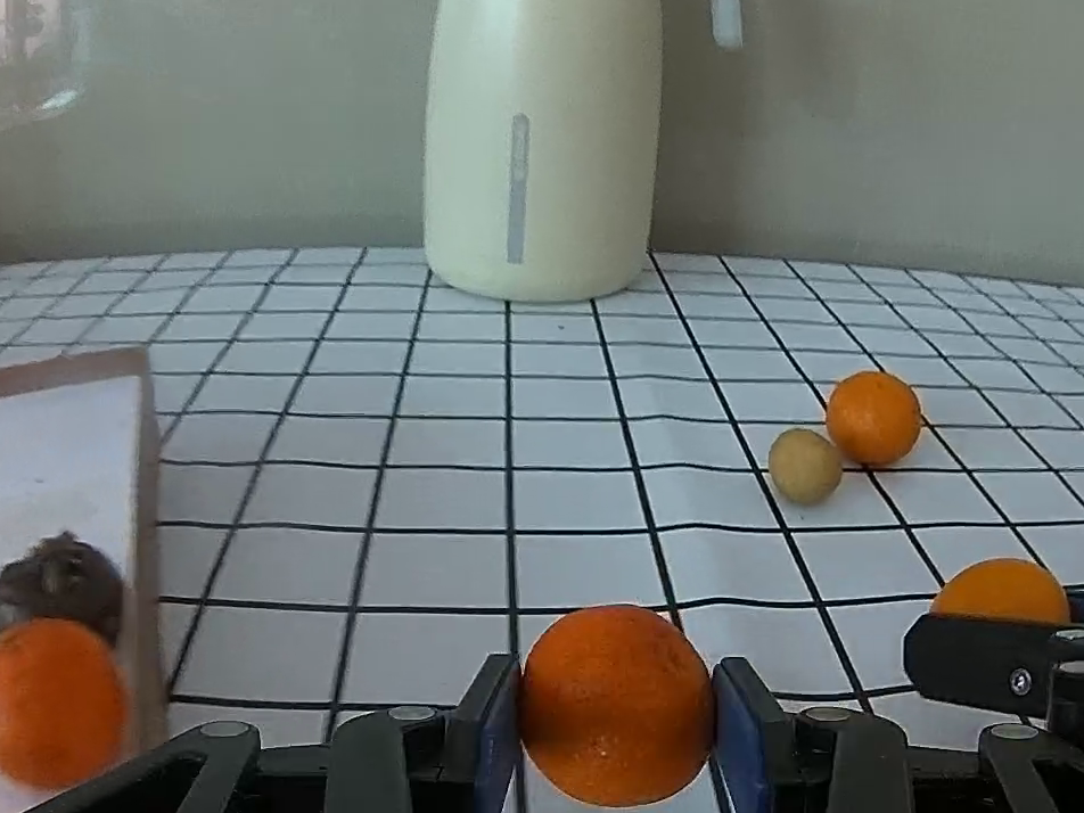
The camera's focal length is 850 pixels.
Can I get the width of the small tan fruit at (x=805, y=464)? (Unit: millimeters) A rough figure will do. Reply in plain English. Best guess: 28 millimetres.
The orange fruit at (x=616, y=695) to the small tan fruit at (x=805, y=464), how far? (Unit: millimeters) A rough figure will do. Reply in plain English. About 181 millimetres apart.
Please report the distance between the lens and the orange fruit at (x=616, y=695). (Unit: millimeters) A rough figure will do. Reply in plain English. Roughly 133 millimetres from the viewpoint.
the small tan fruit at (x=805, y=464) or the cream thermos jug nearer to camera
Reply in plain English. The small tan fruit is closest.
